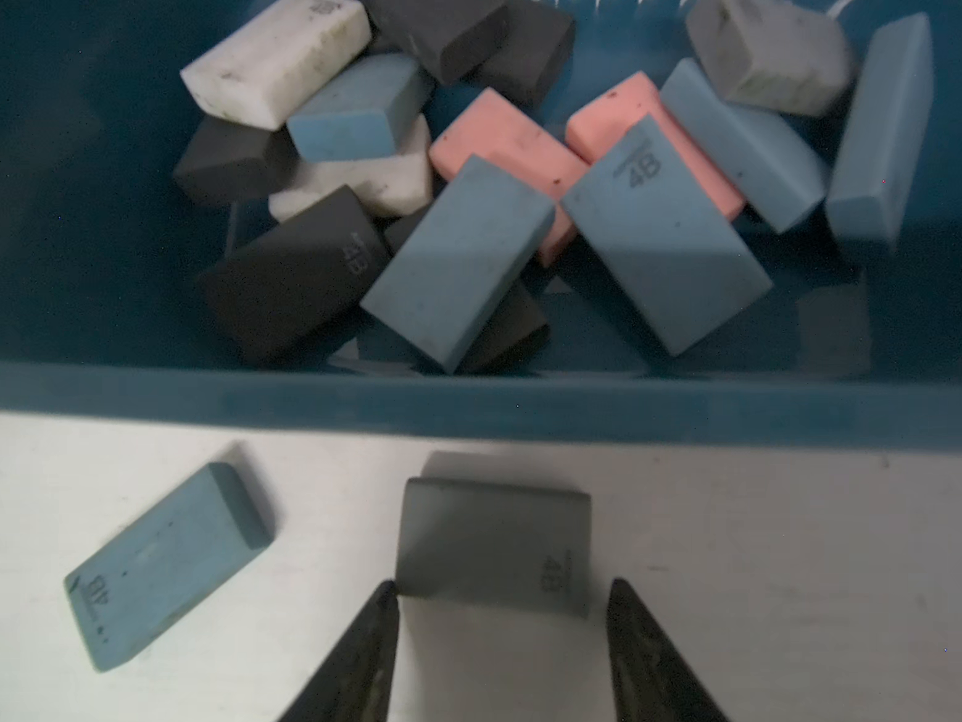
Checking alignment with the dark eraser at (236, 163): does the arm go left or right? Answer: left
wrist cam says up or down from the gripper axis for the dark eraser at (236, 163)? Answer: up
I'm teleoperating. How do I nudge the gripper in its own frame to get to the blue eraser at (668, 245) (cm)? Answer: right: 3.6 cm / up: 7.0 cm / forward: 2.8 cm
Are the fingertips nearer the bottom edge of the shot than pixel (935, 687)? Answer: no
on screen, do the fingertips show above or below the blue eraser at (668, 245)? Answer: below
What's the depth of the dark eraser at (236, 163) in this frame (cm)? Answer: approx. 9.9 cm
